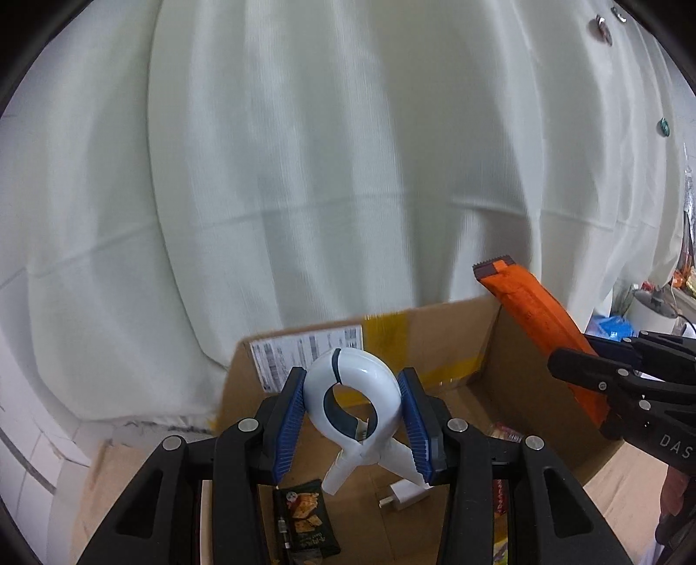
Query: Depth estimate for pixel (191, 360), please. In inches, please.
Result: Roughly 10.2 inches
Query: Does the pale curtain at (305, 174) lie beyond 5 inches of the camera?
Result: Yes
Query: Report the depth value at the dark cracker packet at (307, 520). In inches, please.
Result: Roughly 8.5 inches
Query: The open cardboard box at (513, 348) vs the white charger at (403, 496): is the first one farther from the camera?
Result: Yes
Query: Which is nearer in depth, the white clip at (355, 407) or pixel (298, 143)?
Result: Pixel (298, 143)
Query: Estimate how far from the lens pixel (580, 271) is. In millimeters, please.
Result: Roughly 287 millimeters
